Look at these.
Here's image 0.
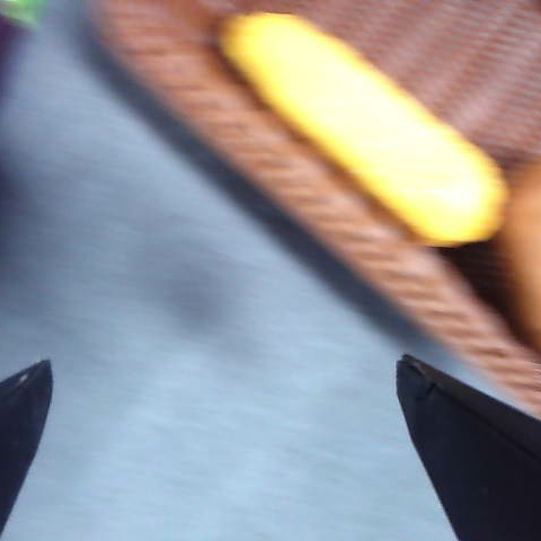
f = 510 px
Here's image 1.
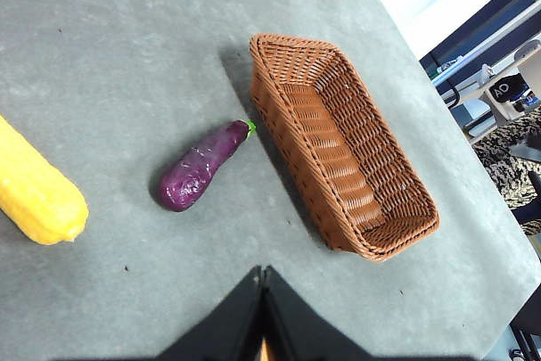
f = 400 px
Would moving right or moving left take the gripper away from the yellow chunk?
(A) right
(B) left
A
